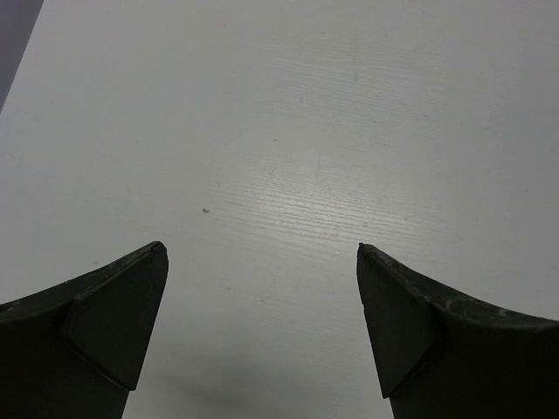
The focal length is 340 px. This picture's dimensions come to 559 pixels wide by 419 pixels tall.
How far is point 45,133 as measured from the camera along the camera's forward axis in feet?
1.205

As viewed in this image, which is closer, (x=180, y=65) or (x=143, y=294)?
(x=143, y=294)

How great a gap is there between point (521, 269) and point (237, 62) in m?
0.352

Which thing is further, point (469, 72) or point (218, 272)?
point (469, 72)

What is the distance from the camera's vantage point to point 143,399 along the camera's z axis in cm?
31.2

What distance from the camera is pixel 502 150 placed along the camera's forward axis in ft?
1.119

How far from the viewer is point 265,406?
30.6 cm

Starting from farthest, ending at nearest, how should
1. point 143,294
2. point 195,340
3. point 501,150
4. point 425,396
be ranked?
1. point 501,150
2. point 195,340
3. point 143,294
4. point 425,396

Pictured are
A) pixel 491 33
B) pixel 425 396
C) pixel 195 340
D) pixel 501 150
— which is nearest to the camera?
pixel 425 396

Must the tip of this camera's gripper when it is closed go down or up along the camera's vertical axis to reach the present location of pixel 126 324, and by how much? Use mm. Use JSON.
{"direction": "down", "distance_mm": 19}

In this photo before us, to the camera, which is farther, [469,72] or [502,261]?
[469,72]

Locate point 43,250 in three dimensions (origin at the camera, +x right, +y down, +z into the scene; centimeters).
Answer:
(-23.2, 3.9, 34.3)

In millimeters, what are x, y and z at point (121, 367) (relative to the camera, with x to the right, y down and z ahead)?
(-47, 48, 106)

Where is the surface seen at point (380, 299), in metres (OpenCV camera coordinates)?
(0.036, 0.029, 0.116)

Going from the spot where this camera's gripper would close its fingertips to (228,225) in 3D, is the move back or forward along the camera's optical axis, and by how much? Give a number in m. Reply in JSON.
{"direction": "forward", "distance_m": 0.189}

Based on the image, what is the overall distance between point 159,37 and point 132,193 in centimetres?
18.1

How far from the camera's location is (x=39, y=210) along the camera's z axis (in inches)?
13.83

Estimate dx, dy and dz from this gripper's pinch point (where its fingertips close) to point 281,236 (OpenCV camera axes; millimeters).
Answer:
(14, 7, 185)

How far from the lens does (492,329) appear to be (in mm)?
57

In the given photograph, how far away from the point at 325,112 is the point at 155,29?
0.710 feet

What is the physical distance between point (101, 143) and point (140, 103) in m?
0.059

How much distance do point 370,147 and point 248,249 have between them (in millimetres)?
160

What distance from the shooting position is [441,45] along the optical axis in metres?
0.366

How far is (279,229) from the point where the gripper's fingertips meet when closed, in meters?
0.187

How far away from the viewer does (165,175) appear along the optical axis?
352 millimetres

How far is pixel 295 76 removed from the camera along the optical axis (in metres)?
0.366

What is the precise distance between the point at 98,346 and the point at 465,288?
322mm
